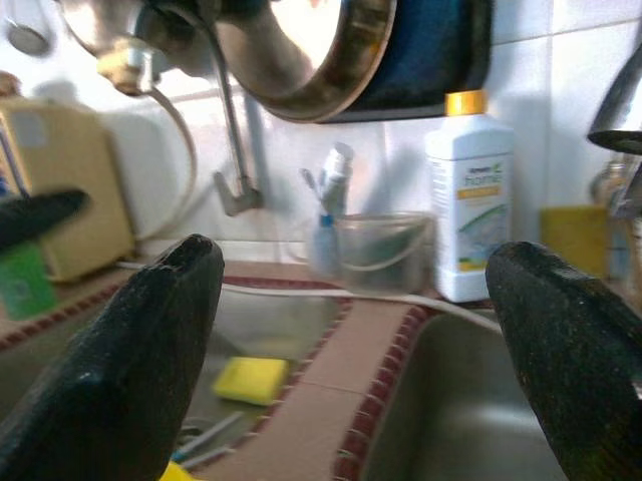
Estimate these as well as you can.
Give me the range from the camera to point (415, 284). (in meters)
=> 0.469
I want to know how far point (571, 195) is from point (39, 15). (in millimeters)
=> 918
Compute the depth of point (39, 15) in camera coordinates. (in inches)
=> 28.9
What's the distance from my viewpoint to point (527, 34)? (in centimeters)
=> 43.5
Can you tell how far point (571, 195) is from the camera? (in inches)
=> 18.2
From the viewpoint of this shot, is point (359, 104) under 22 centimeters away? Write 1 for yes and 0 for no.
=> 0
